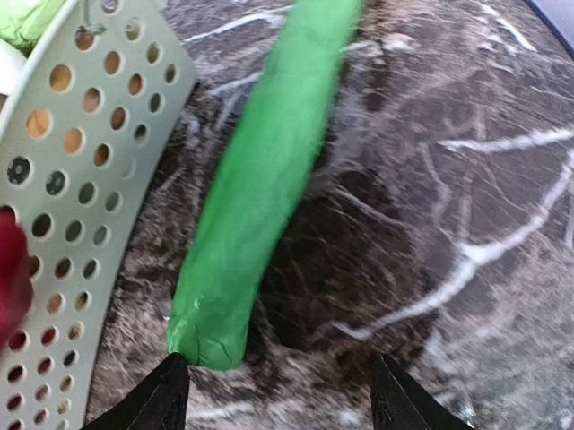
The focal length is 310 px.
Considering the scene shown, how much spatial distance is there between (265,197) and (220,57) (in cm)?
9.4

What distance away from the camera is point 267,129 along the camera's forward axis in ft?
0.306

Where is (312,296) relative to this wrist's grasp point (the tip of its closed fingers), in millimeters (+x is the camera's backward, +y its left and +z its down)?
(-20, -12, -21)

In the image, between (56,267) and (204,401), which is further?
(204,401)

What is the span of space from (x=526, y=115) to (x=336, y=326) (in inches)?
5.07

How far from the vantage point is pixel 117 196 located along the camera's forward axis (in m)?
0.114

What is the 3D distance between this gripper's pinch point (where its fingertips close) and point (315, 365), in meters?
0.021

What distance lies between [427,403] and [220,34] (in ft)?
0.597

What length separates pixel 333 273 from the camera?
11.3 centimetres

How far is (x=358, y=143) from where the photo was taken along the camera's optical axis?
4.71 inches

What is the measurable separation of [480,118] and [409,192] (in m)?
0.050

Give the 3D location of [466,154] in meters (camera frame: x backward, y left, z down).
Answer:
(-0.109, -0.078, -0.025)

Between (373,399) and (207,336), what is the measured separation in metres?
0.060

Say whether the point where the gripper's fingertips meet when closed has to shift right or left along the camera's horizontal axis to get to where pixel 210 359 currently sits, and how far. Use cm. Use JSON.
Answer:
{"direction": "left", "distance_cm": 2.3}

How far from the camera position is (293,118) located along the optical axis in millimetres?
93

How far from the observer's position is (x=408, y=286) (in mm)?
106

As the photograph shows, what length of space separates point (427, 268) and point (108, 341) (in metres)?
0.148

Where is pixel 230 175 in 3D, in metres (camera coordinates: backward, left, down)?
(-0.095, 0.015, -0.013)

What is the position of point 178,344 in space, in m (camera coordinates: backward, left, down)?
(-0.092, 0.033, 0.043)

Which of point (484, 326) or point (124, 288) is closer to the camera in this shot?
point (484, 326)

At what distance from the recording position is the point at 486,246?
0.102 metres

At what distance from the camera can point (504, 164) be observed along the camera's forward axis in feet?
0.345

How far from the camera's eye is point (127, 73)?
94mm

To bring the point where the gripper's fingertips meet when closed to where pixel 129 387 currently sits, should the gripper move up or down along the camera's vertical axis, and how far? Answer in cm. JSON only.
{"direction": "down", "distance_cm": 3.2}

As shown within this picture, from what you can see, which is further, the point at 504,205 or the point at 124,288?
the point at 124,288
